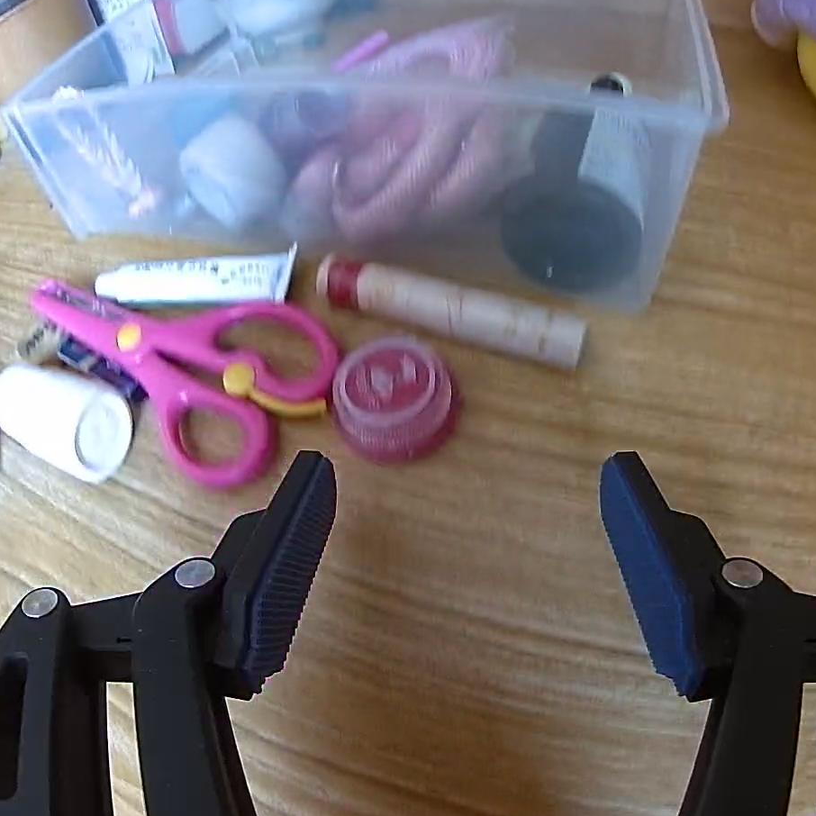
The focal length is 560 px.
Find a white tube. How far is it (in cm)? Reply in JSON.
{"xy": [196, 279], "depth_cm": 17.5}
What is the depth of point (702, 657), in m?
0.06
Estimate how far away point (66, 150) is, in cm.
16.9
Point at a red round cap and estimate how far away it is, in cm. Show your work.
Pixel: (396, 396)
Edges: (372, 341), (416, 457)
Size in pixels = √((416 − 372)² + (457 − 341)²) = 124 px
Actual size ≈ 3.3 cm
Distance from the camera = focal length × actual size ÷ size in pixels = 560 × 3.3 ÷ 124 = 14.9 cm
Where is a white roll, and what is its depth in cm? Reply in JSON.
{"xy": [59, 419], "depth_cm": 12.4}
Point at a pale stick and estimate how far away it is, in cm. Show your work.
Pixel: (465, 311)
Edges: (443, 337), (457, 285)
Size in pixels = √((457 − 443)² + (337 − 285)²) = 54 px
Actual size ≈ 1.5 cm
Distance from the camera = focal length × actual size ÷ size in pixels = 560 × 1.5 ÷ 54 = 15.6 cm
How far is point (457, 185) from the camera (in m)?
0.14
